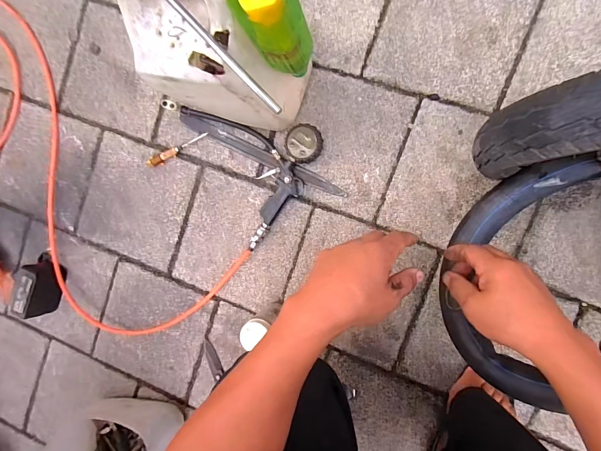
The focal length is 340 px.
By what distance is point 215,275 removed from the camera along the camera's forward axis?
2.352 feet

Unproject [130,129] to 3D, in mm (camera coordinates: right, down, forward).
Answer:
(-357, -203, 757)

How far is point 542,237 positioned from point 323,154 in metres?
0.41

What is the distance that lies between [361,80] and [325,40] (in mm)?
104

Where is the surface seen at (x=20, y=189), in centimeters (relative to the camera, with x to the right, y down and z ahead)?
(-62.6, -8.1, 81.8)

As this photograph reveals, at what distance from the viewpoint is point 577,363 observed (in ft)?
0.98

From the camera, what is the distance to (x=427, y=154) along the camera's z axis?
613mm

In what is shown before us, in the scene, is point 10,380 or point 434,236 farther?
point 10,380

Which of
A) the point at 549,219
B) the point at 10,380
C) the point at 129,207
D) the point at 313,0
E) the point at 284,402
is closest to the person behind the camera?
the point at 284,402

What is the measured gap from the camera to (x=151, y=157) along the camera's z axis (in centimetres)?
73.6

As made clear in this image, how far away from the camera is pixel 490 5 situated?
580 millimetres

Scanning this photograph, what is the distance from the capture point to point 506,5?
0.57m

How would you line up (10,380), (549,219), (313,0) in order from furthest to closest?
(10,380) → (313,0) → (549,219)

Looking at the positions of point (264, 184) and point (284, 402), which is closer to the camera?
point (284, 402)

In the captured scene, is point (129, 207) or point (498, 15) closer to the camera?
point (498, 15)

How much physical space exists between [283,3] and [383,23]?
1.159 feet

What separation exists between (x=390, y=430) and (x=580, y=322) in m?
0.39

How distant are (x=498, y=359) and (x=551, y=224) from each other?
11.38 inches

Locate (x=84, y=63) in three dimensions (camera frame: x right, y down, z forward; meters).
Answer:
(-0.462, -0.346, 0.778)

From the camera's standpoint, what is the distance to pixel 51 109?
2.620 feet

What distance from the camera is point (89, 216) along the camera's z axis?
2.566 ft

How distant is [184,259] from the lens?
736mm

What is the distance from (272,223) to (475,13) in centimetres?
52.2
